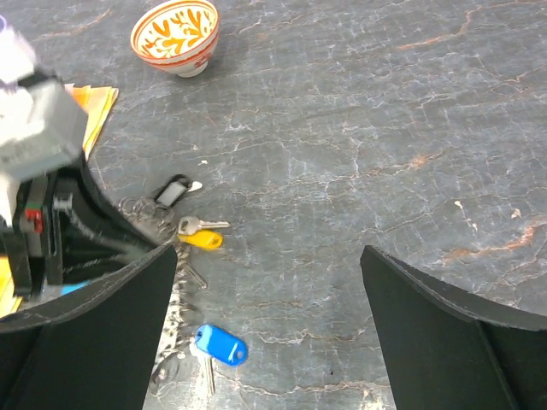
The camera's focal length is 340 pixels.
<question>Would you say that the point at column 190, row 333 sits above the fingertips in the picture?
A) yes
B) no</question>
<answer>B</answer>
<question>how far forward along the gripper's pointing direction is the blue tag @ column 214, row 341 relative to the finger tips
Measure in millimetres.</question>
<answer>17 mm</answer>
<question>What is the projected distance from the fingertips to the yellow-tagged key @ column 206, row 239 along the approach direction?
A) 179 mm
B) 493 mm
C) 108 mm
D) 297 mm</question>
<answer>C</answer>
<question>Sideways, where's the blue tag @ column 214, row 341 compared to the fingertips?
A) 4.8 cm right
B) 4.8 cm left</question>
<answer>B</answer>
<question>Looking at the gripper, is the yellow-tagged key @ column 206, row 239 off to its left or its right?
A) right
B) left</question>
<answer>B</answer>
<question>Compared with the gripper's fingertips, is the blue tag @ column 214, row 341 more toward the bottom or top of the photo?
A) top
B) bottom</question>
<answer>B</answer>
